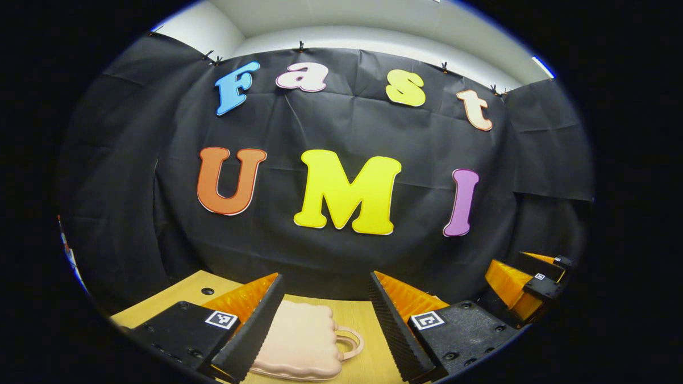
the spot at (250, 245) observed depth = 55.5 cm
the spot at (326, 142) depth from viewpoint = 59.8 cm
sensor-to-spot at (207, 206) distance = 55.0 cm
